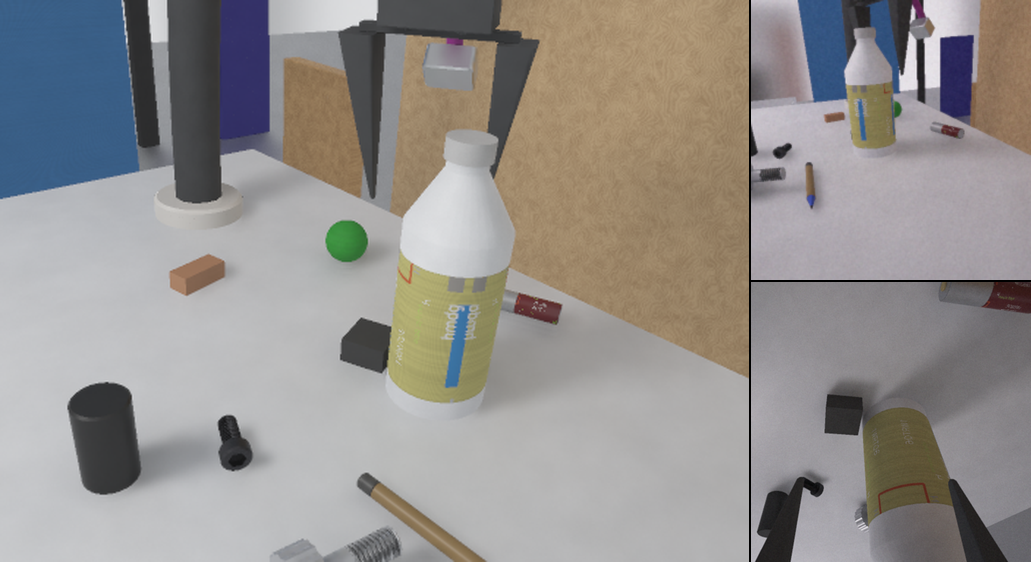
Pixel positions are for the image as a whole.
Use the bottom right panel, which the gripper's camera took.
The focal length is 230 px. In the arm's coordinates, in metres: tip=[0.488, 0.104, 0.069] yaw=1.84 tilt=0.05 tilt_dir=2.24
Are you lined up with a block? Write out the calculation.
Block: at (843, 414)
Spot straight below the gripper: (865, 371)
Gap right in the image ≈ -0.020 m
Gap up in the image ≈ -0.034 m
Image right, in the arm's axes = (cos(yaw), sin(yaw)) = (cos(1.84), sin(1.84)) = (-0.266, 0.964)
Image up, in the arm's axes = (-sin(yaw), cos(yaw)) = (-0.964, -0.266)
Move = gap right * image right + gap up * image up = -0.020 * (-0.266, 0.964) + (-0.034) * (-0.964, -0.266) = (0.038, -0.010) m
Goal = tip + move = (0.488, 0.104) + (0.038, -0.010) = (0.526, 0.094) m
Distance to move = sqrt(0.038^2 + (-0.010)^2) = 0.039 m
Lined up (within 0.02 m)? 0.039 >= 0.02, so no
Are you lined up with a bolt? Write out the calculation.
Bolt: at (813, 487)
Spot straight below the gripper: (865, 371)
Gap right in the image ≈ -0.065 m
Gap up in the image ≈ -0.170 m
Image right, in the arm's axes = (cos(yaw), sin(yaw)) = (cos(1.84), sin(1.84)) = (-0.266, 0.964)
Image up, in the arm's axes = (-sin(yaw), cos(yaw)) = (-0.964, -0.266)
Move = gap right * image right + gap up * image up = -0.065 * (-0.266, 0.964) + (-0.170) * (-0.964, -0.266) = (0.181, -0.017) m
Goal = tip + move = (0.488, 0.104) + (0.181, -0.017) = (0.669, 0.087) m
Distance to move = sqrt(0.181^2 + (-0.017)^2) = 0.182 m
Lined up (within 0.02 m)? 0.182 >= 0.02, so no
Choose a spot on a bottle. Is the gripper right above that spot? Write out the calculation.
Bottle: at (907, 487)
Spot straight below the gripper: (865, 371)
Gap right in the image ≈ 0.025 m
Gap up in the image ≈ -0.031 m
Image right, in the arm's axes = (cos(yaw), sin(yaw)) = (cos(1.84), sin(1.84)) = (-0.266, 0.964)
Image up, in the arm's axes = (-sin(yaw), cos(yaw)) = (-0.964, -0.266)
Move = gap right * image right + gap up * image up = 0.025 * (-0.266, 0.964) + (-0.031) * (-0.964, -0.266) = (0.023, 0.032) m
Goal = tip + move = (0.488, 0.104) + (0.023, 0.032) = (0.511, 0.136) m
Distance to move = sqrt(0.023^2 + 0.032^2) = 0.039 m
Lined up (within 0.02 m)? 0.039 >= 0.02, so no
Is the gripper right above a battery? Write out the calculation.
Battery: at (995, 295)
Spot straight below the gripper: (865, 371)
Gap right in the image ≈ 0.080 m
Gap up in the image ≈ 0.066 m
Image right, in the arm's axes = (cos(yaw), sin(yaw)) = (cos(1.84), sin(1.84)) = (-0.266, 0.964)
Image up, in the arm's axes = (-sin(yaw), cos(yaw)) = (-0.964, -0.266)
Move = gap right * image right + gap up * image up = 0.080 * (-0.266, 0.964) + 0.066 * (-0.964, -0.266) = (-0.085, 0.060) m
Goal = tip + move = (0.488, 0.104) + (-0.085, 0.060) = (0.403, 0.164) m
Distance to move = sqrt((-0.085)^2 + 0.060^2) = 0.104 m
Lined up (within 0.02 m)? 0.104 >= 0.02, so no
